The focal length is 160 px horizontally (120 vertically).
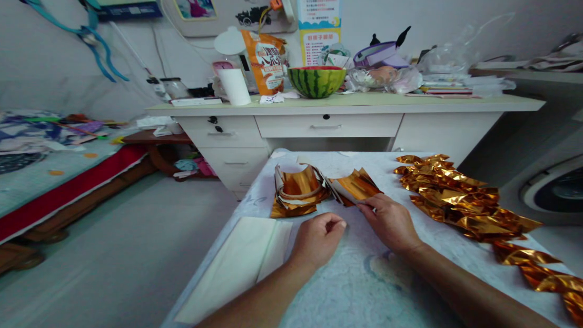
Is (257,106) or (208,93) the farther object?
(208,93)

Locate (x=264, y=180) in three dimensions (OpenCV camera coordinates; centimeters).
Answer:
(-7.6, 6.5, 51.0)

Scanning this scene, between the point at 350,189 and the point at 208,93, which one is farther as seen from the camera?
the point at 208,93

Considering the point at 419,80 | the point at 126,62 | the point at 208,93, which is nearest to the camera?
the point at 419,80

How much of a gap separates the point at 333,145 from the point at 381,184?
64.5 centimetres

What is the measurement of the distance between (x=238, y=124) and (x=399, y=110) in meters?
0.556

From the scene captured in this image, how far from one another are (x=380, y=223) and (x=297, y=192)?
0.177 meters

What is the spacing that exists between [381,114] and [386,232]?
45.3 centimetres

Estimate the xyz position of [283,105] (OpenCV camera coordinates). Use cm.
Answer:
(-2.4, -26.1, 54.3)

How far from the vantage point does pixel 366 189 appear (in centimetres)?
38.1

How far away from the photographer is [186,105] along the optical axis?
0.599 metres

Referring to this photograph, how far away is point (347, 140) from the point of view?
1.011 metres

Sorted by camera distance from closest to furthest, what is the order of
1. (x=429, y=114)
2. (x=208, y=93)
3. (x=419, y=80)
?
(x=429, y=114)
(x=419, y=80)
(x=208, y=93)

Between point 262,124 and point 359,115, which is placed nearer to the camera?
point 359,115

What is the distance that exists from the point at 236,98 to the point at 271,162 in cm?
30.4

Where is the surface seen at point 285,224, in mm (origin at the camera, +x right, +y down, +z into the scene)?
(-9, 170, 366)

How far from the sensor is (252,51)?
0.577m

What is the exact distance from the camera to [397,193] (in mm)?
390

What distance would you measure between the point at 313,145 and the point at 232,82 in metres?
0.665

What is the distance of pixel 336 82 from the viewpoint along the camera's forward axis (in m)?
0.491

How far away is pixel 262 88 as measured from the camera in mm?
688

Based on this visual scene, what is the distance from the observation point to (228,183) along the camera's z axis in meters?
0.980

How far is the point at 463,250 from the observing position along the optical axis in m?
0.263
